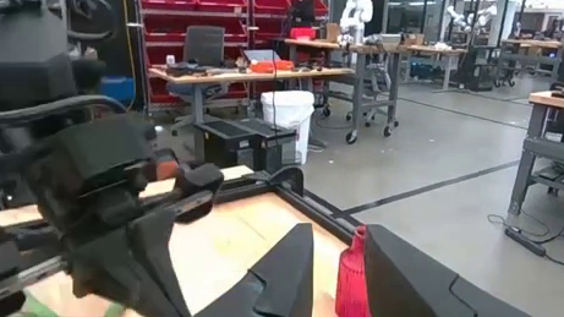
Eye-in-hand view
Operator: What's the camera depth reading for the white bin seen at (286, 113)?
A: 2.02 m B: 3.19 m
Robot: B
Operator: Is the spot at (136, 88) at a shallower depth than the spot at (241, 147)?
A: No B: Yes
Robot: A
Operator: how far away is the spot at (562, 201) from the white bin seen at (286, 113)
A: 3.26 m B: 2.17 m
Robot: B
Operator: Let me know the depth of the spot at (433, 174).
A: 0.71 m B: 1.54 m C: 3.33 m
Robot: C
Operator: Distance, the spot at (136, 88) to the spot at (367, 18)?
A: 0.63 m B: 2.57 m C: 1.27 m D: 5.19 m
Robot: B
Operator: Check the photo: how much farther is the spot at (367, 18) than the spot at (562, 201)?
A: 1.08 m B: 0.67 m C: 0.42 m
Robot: A
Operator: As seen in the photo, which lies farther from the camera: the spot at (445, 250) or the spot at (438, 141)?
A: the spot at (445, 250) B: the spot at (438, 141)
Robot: B
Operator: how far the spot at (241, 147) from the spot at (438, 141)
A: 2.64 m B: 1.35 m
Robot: A
